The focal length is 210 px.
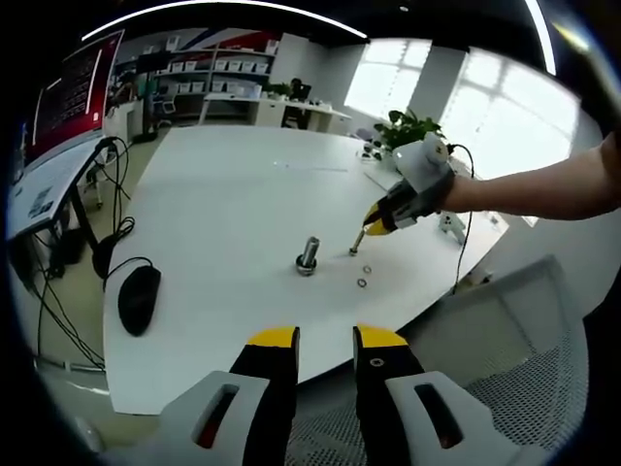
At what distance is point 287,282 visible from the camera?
1.060ft

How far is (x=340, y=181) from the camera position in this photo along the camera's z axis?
0.692 meters

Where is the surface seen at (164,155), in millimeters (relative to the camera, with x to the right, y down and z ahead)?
(-566, -287, 524)

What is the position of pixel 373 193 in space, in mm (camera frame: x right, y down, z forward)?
(172, -150, 692)

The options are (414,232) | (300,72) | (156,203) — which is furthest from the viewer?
(300,72)

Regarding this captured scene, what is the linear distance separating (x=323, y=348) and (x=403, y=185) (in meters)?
0.282

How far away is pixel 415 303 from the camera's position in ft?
1.190

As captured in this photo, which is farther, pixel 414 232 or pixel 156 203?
pixel 414 232

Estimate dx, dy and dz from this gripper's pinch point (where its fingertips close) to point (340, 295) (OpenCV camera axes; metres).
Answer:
(0.030, 0.048, 0.208)

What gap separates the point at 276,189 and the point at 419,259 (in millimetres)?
415

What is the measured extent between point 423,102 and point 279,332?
11.607 ft

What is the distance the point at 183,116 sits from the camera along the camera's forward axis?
141.01 inches

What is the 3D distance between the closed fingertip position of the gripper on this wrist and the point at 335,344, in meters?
0.173

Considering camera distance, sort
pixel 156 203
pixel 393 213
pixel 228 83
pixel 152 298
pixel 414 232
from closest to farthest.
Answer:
pixel 152 298
pixel 393 213
pixel 156 203
pixel 414 232
pixel 228 83

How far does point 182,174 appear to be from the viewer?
468mm

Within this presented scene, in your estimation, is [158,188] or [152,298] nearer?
[152,298]

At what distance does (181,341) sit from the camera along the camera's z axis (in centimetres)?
19.4

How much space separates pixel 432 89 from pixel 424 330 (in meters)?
3.421

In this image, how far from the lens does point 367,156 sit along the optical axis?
942 mm

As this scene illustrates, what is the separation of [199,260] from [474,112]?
10.715ft

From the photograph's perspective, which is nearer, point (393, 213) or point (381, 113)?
point (393, 213)

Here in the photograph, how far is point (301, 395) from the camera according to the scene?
0.653ft

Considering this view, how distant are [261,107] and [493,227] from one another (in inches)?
123.50

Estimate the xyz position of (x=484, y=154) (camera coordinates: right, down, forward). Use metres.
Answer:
(2.148, -1.090, 1.948)

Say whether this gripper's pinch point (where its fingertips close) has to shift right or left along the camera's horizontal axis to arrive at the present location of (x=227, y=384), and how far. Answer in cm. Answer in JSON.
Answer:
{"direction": "left", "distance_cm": 3.1}

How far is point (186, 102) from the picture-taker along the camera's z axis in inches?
136.24

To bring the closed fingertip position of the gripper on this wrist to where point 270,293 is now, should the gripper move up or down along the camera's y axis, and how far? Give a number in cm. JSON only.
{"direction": "down", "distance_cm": 3.6}
